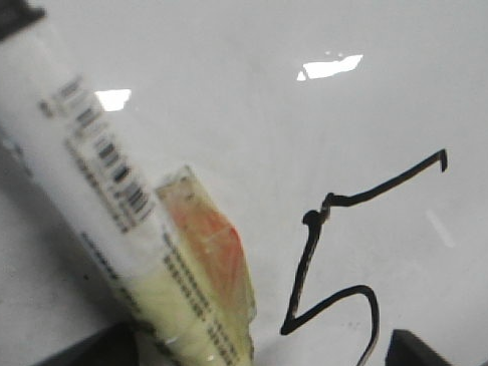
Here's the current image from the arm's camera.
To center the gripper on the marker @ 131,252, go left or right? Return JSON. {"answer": "left"}
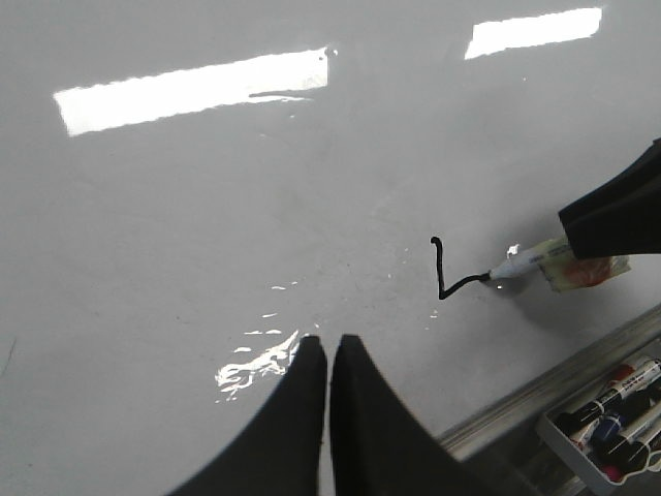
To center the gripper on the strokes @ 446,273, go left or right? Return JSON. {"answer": "right"}
